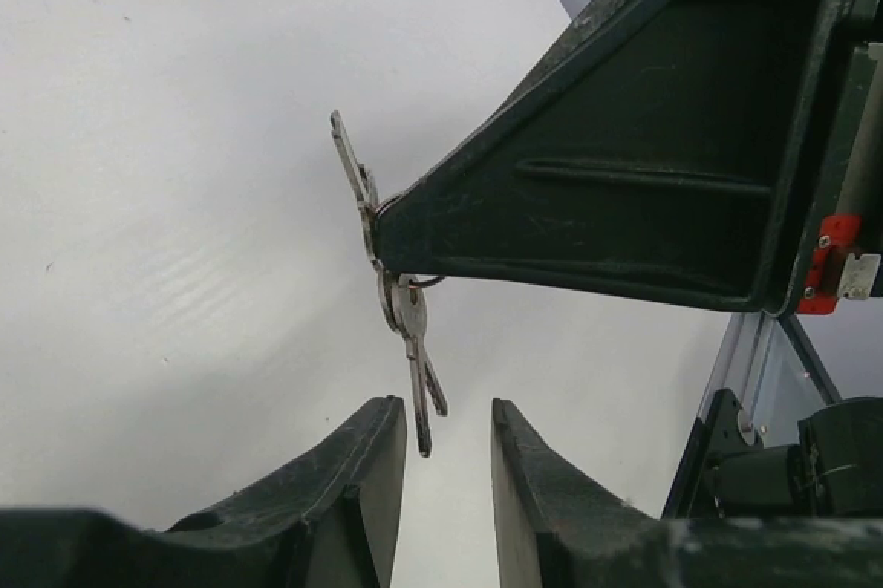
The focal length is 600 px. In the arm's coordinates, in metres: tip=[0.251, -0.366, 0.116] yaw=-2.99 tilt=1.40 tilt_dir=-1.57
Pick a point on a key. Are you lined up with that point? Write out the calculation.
Key: at (407, 300)
Where the gripper would land if lowered vertically: (259, 479)
Gap right in the image: about -0.016 m (as if seen from straight overhead; perspective puts the point's pixel right of the landing spot)
Gap up in the image: about 0.023 m
Image right, in the arm's axes = (cos(yaw), sin(yaw)) = (cos(-2.99), sin(-2.99)) = (-0.989, -0.151)
Image up, in the arm's axes = (-sin(yaw), cos(yaw)) = (0.151, -0.989)
Move = gap right * image right + gap up * image up = -0.016 * (-0.989, -0.151) + 0.023 * (0.151, -0.989) = (0.019, -0.020) m
New position = tip + move = (0.251, -0.366) + (0.019, -0.020) = (0.270, -0.386) m
Length of the move = sqrt(0.019^2 + (-0.020)^2) = 0.028 m
Lined up (within 0.02 m)? 0.028 >= 0.02, so no
